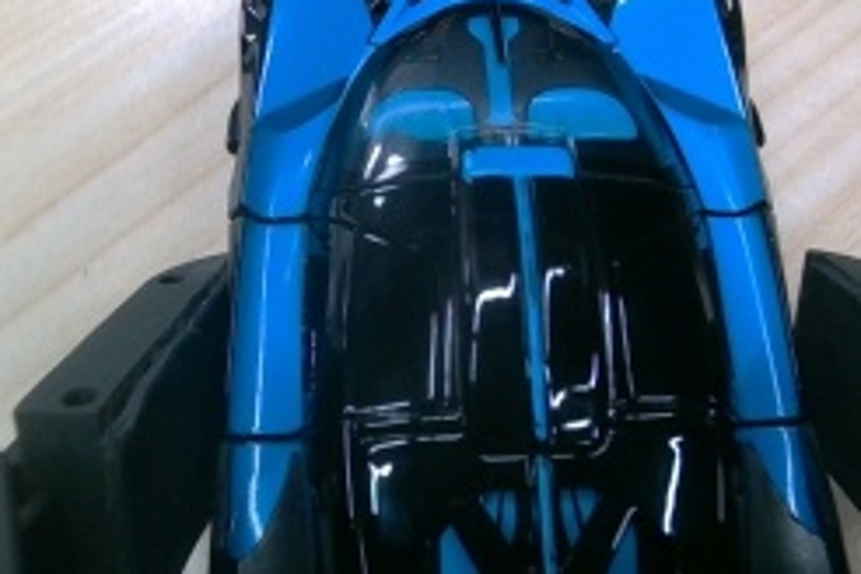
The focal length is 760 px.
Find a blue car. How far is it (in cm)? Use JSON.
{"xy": [526, 488], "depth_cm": 7.0}
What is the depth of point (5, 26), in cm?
13.0
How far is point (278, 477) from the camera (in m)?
0.072
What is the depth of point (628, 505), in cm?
7.0
